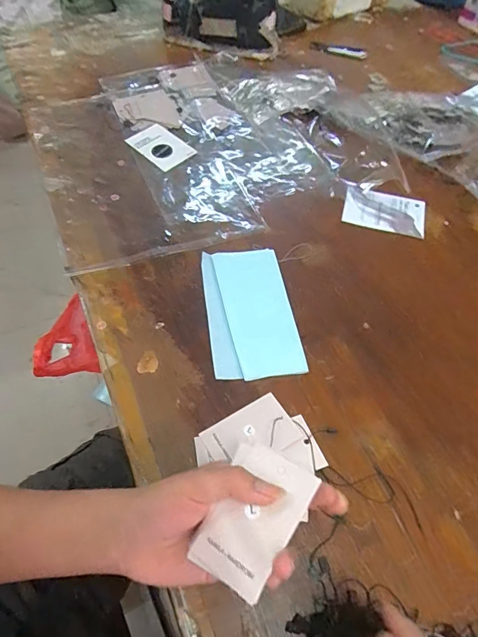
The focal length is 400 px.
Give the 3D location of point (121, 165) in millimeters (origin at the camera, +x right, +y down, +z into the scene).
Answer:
(-164, -212, 557)

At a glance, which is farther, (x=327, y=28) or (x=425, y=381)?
(x=327, y=28)

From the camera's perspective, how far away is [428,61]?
735mm

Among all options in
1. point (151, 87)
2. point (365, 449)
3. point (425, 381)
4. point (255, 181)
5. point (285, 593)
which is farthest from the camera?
point (151, 87)

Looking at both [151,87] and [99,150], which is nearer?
[99,150]

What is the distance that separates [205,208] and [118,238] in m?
0.115

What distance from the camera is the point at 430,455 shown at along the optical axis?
0.370m

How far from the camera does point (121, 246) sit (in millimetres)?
480

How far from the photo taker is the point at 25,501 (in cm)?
30.7

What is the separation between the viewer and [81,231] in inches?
19.22

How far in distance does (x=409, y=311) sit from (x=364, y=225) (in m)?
0.132

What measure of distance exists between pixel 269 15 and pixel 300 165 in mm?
299

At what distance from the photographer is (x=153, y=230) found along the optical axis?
1.616 feet

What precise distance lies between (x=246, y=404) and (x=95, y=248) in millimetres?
263

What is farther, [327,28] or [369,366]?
[327,28]

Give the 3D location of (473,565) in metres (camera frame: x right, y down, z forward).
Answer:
(0.181, 0.193, 0.323)

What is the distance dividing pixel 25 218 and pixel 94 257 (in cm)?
112.4

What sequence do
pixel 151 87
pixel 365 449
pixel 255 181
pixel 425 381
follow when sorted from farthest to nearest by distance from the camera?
pixel 151 87
pixel 255 181
pixel 425 381
pixel 365 449

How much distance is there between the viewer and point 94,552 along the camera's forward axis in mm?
268

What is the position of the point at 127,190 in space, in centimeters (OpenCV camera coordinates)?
(-14.9, -16.9, 53.1)

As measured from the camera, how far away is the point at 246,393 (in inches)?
15.20

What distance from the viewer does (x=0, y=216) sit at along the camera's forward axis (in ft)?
4.689

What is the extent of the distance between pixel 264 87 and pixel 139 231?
353 mm
